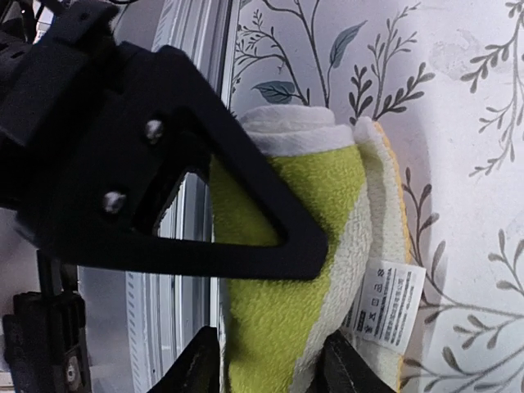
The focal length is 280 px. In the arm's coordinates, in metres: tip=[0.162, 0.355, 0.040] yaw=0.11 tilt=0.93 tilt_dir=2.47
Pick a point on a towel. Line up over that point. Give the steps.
Towel: at (281, 322)
Spot straight below the gripper: (267, 337)
Error right in the picture ≈ 0.011 m
Error up in the picture ≈ 0.009 m
Picture right, in the arm's axes = (cos(yaw), sin(yaw)) = (cos(0.11), sin(0.11)) = (0.994, 0.110)
Picture up, in the arm's axes = (-sin(yaw), cos(yaw)) = (-0.110, 0.994)
Move = error right × picture right + error up × picture up = 0.011 × (0.994, 0.110) + 0.009 × (-0.110, 0.994) = (0.010, 0.010) m
New position = tip + move = (0.162, 0.355) + (0.010, 0.010) = (0.172, 0.365) m
Length of the move = √(0.010² + 0.010²) = 0.014 m
Lined up before the move (within 0.02 m)? 0.014 < 0.02, so yes
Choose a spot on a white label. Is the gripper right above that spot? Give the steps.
White label: at (381, 317)
Spot straight below the gripper: (267, 337)
Error right in the picture ≈ 0.034 m
Error up in the picture ≈ 0.005 m
Picture right, in the arm's axes = (cos(yaw), sin(yaw)) = (cos(0.11), sin(0.11)) = (0.994, 0.110)
Picture up, in the arm's axes = (-sin(yaw), cos(yaw)) = (-0.110, 0.994)
Move = error right × picture right + error up × picture up = 0.034 × (0.994, 0.110) + 0.005 × (-0.110, 0.994) = (0.033, 0.009) m
New position = tip + move = (0.162, 0.355) + (0.033, 0.009) = (0.195, 0.364) m
Length of the move = √(0.033² + 0.009²) = 0.034 m
Lined up (within 0.02 m)? 0.034 ≥ 0.02, so no
